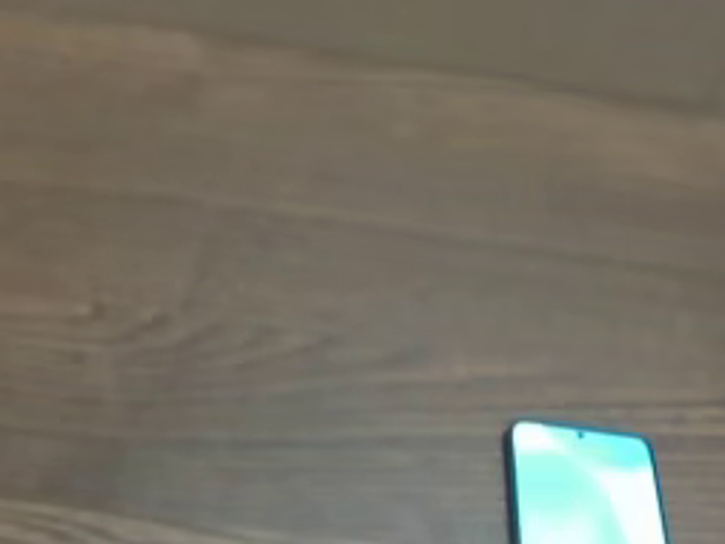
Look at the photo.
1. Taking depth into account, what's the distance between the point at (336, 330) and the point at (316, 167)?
131 millimetres.
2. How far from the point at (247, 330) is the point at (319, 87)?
220 millimetres.
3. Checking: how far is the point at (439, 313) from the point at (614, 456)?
122 millimetres.
